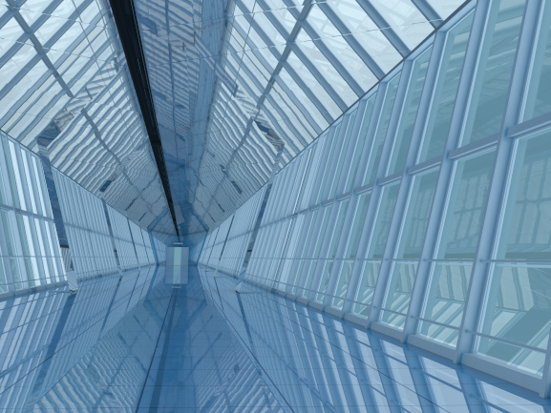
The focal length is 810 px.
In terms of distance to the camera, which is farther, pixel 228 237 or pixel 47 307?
pixel 228 237

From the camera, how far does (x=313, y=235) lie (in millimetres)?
20501

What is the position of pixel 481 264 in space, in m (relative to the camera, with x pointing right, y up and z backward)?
(2.05, -0.54, -8.55)

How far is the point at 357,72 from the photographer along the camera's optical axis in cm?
1524

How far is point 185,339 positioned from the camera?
1061 centimetres

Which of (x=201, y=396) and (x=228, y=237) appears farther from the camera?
(x=228, y=237)

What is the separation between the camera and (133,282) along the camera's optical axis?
3302cm

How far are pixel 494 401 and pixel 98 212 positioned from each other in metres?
38.5

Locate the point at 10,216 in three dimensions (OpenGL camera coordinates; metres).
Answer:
(-7.49, -0.22, -23.65)

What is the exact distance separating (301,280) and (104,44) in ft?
36.0

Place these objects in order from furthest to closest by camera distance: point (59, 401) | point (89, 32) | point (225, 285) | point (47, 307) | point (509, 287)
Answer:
1. point (225, 285)
2. point (509, 287)
3. point (47, 307)
4. point (89, 32)
5. point (59, 401)

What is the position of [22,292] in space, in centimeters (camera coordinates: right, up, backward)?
(-673, -216, -2275)

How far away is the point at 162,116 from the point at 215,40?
18.1ft

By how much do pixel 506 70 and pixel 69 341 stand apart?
26535mm

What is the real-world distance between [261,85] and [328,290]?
4.24m

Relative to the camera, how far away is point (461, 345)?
27.8 feet

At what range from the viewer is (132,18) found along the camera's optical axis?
9.51 meters

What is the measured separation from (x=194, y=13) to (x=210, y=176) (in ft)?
73.5

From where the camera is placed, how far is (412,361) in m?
8.52

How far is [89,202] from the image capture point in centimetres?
4318

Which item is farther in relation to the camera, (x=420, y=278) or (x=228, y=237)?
(x=228, y=237)

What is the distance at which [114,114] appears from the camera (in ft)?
54.1

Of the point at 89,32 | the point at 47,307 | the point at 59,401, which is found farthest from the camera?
the point at 47,307
